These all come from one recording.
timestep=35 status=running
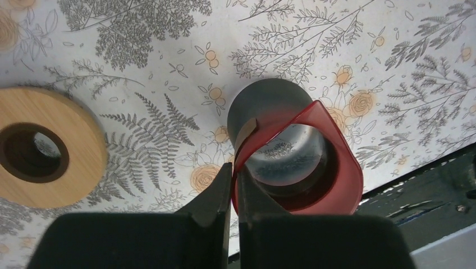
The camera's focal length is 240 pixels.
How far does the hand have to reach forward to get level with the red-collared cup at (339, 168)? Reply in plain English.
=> Close to 0.5 centimetres.
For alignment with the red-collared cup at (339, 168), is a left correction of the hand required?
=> no
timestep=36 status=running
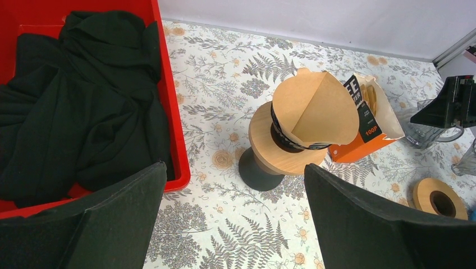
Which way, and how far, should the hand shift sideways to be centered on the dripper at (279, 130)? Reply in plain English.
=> For the dripper at (279, 130): 4.9 centimetres to the right.
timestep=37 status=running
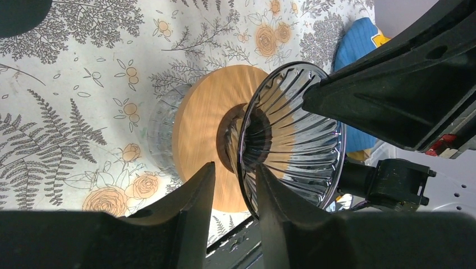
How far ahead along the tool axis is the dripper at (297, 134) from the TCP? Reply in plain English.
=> I'd say 5.5 centimetres.
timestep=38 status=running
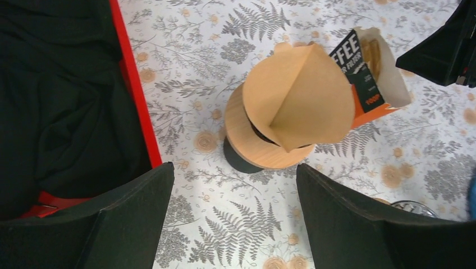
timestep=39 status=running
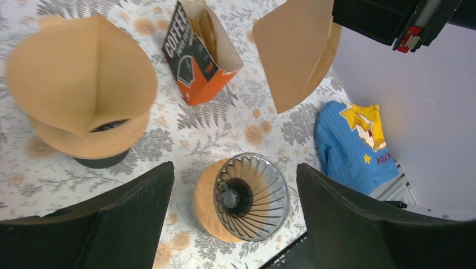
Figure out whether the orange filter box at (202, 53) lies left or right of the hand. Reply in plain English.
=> It's left for the orange filter box at (202, 53).
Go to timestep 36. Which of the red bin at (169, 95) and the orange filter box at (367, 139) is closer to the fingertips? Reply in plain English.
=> The red bin — that one's closer.
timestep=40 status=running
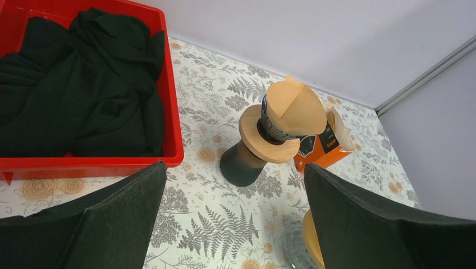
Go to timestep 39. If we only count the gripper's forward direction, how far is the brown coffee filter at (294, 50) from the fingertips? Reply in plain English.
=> Looks like 15.6 centimetres.
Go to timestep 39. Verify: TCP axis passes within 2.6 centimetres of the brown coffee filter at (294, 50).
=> no
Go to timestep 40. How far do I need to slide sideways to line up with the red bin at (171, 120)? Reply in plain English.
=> About 12.0 centimetres to the left, I think.
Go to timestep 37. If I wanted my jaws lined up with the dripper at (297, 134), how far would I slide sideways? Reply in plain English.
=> 5.3 centimetres to the right.
